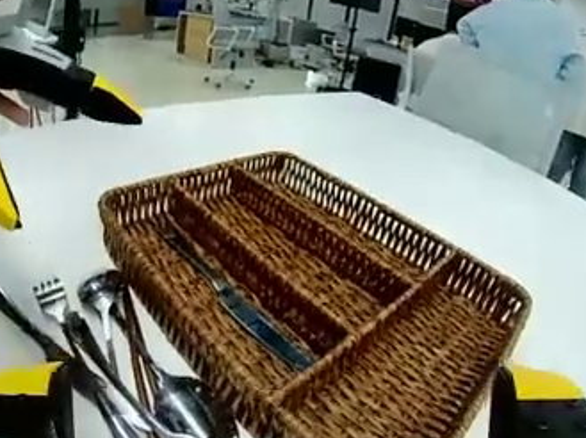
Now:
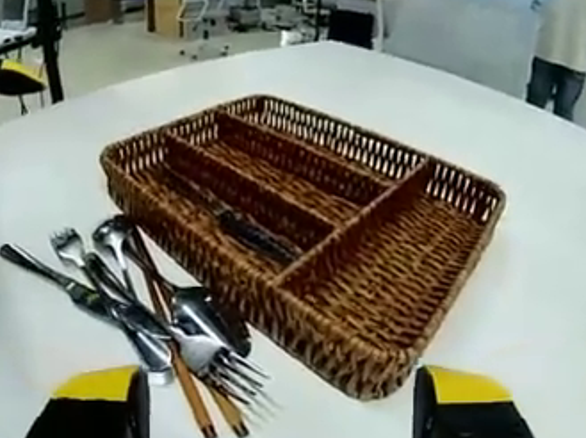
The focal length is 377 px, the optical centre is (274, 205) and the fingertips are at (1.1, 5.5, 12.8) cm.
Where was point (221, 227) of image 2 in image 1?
[221, 304]
